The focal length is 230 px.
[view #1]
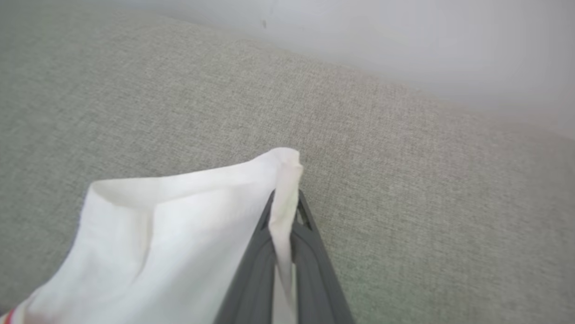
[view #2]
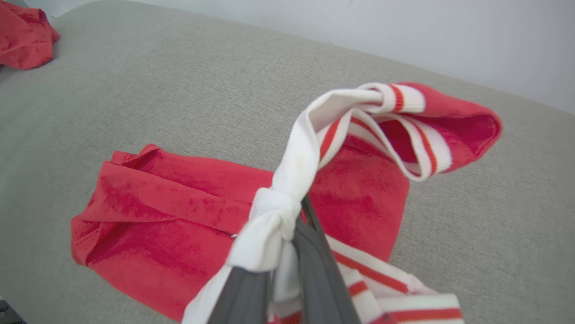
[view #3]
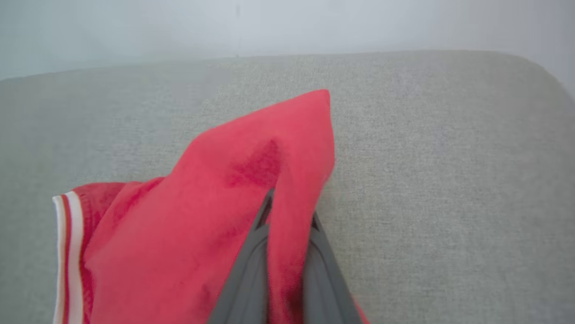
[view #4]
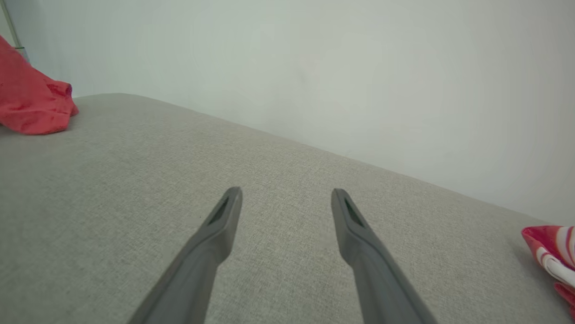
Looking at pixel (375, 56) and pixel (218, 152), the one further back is pixel (375, 56).
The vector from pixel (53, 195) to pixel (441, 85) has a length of 584 mm.
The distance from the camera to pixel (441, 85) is 427 mm.
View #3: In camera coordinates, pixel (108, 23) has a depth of 485 mm.
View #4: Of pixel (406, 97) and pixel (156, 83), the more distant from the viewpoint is pixel (156, 83).
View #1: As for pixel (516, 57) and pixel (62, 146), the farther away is pixel (516, 57).
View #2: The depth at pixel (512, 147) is 243 mm.
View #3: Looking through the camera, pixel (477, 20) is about 392 mm away.
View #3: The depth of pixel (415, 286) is 146 mm.
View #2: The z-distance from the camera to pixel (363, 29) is 483 mm.
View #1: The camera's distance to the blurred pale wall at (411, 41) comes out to 278 mm.
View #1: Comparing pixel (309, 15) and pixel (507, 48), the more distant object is pixel (309, 15).
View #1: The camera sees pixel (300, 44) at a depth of 346 mm.
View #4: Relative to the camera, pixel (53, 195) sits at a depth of 209 mm.
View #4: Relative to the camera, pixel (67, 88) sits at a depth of 377 mm.
